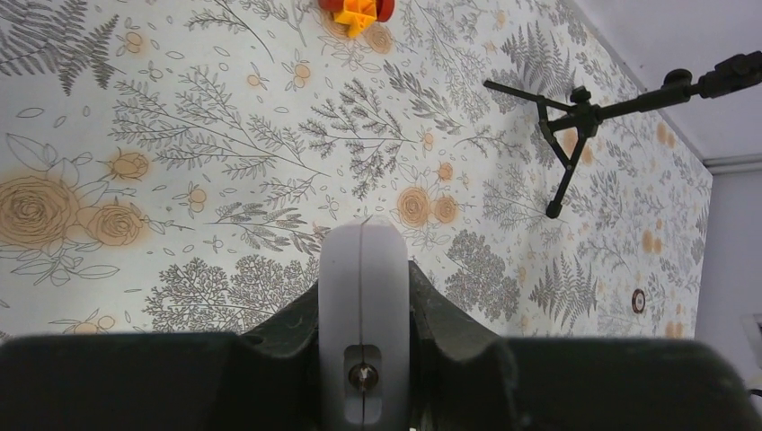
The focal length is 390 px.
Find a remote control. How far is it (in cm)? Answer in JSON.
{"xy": [363, 260], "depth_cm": 6.8}
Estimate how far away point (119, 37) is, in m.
0.247
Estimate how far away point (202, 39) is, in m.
0.274
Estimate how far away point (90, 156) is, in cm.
23.7
